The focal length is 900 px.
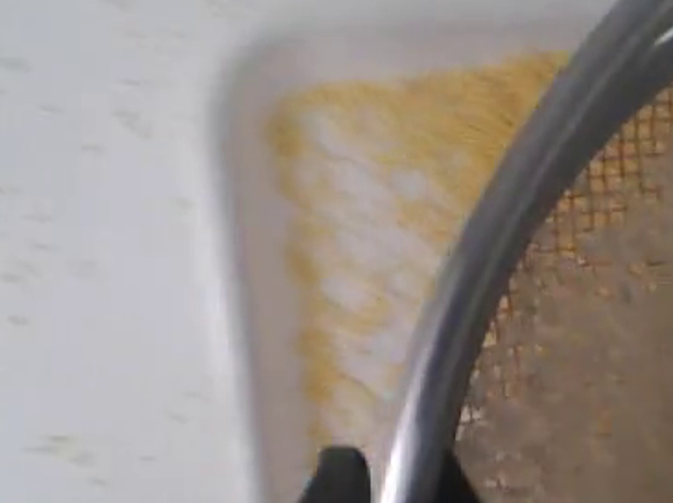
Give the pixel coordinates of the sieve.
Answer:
(524, 223)

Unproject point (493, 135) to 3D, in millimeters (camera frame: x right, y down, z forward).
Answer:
(38, -28, 220)

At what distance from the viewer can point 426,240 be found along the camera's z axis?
220 millimetres

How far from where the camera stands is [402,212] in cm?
22.0

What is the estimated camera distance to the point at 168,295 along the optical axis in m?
0.219

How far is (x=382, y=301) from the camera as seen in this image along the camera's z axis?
0.221m

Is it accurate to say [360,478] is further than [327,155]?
No

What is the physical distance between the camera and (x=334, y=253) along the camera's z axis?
221 mm

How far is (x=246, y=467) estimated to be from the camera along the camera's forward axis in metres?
0.217

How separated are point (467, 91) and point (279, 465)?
0.102 meters

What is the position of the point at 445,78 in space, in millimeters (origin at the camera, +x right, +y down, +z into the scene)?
(26, -42, 220)

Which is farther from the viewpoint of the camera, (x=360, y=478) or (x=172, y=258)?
(x=172, y=258)

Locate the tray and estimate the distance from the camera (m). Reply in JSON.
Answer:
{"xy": [249, 297], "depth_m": 0.218}

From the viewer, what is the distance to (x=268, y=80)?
0.713 ft

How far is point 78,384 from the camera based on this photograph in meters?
0.217

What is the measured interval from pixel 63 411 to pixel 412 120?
108 mm

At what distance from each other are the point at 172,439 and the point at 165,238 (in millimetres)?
48

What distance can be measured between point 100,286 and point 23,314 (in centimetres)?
1.8
